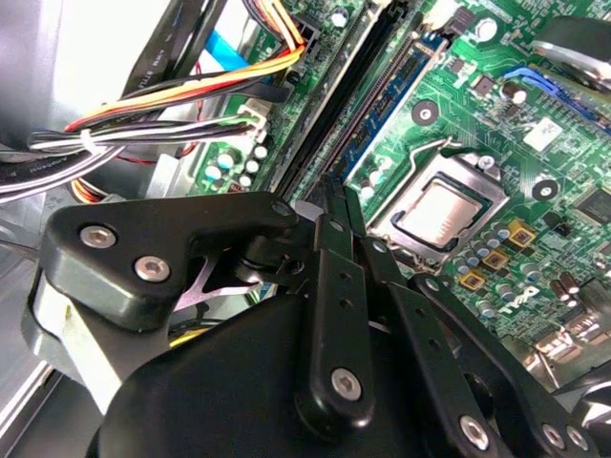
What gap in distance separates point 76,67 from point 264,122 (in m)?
0.110

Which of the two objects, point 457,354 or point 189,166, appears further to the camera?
point 189,166

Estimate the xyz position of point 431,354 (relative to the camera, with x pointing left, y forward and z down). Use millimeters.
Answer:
(-28, 83, 28)

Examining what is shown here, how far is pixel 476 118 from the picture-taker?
170 millimetres

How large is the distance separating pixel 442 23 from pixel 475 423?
0.128 meters

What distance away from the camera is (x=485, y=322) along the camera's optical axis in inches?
9.56

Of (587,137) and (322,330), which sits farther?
(587,137)

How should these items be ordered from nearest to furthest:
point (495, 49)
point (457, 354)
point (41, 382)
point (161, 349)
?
point (161, 349)
point (457, 354)
point (495, 49)
point (41, 382)

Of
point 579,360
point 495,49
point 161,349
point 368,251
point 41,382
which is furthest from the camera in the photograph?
point 579,360

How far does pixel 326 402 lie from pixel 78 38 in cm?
20.3

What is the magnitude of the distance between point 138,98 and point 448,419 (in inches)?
4.90

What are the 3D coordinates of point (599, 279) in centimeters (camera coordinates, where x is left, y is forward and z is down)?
(-16.9, 21.4, 3.1)

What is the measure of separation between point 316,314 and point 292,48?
9.7 centimetres

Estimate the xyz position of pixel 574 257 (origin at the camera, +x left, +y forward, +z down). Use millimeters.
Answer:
(-150, 208, 17)

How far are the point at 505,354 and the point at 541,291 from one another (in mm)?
150

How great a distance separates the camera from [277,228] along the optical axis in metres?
0.115

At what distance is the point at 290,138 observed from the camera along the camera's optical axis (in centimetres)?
17.4

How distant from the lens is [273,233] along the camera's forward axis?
4.58 inches

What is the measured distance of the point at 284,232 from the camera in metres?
0.119

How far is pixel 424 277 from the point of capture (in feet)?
0.419

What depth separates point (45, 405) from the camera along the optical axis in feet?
0.675

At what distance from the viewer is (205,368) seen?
6.5 cm
